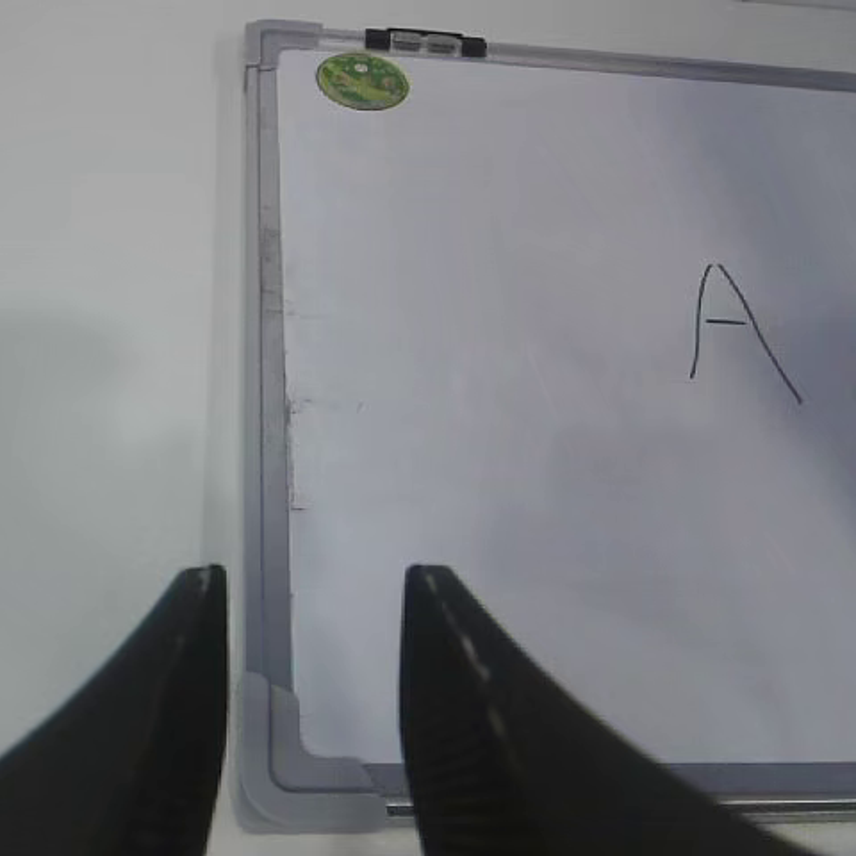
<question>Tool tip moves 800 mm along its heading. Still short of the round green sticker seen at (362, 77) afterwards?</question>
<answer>No.</answer>
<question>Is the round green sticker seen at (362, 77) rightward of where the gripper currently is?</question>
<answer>Yes.</answer>
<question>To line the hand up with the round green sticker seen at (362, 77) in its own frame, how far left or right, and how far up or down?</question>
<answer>Right by 29 mm / up by 64 mm.</answer>
